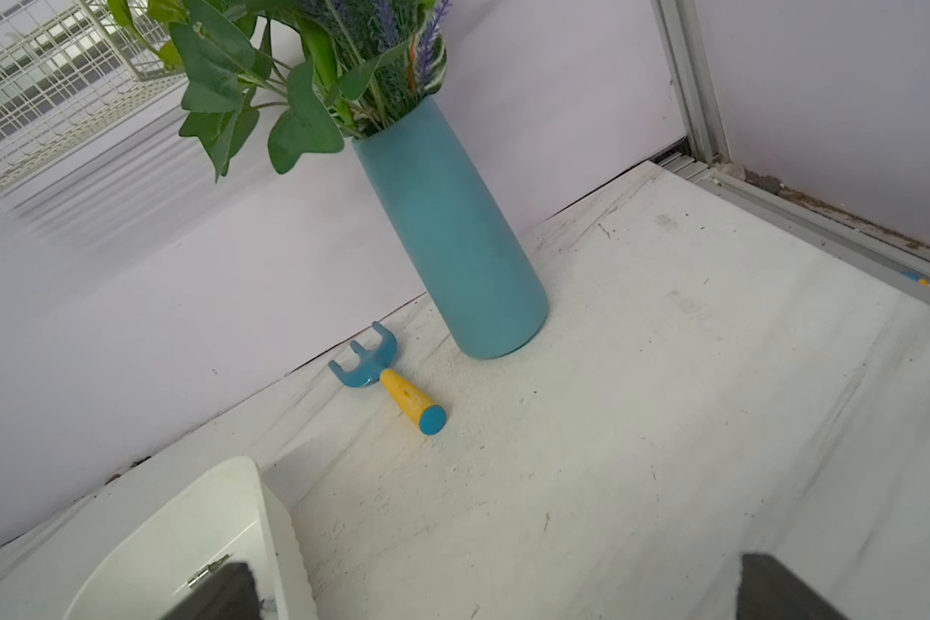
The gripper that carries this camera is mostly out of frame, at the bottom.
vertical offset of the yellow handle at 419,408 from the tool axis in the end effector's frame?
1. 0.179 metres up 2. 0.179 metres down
2
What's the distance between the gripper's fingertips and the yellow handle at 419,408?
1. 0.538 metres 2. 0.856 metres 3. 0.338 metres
3
